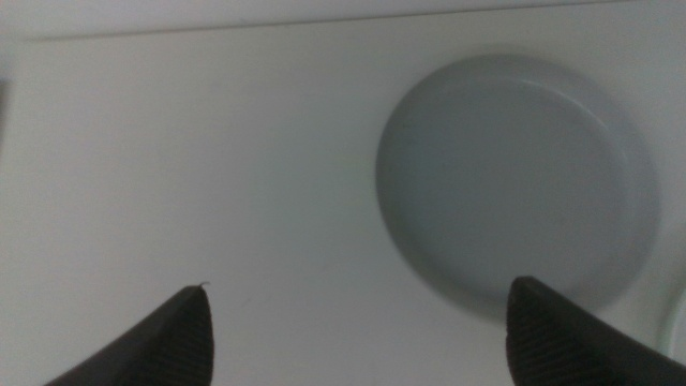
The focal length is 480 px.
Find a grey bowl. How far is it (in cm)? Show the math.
Location: (515, 182)
Edge pixels: (378, 199), (655, 169)
Size in the image = √((655 - 378)² + (199 - 169)²) = 279 px
Physical size ≈ 20.0 cm
Depth = focal length × physical size / size in the image = 480 × 20.0 / 279 = 34.4 cm
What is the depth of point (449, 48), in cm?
38.0
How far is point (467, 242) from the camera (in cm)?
32.6
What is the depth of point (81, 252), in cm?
32.3
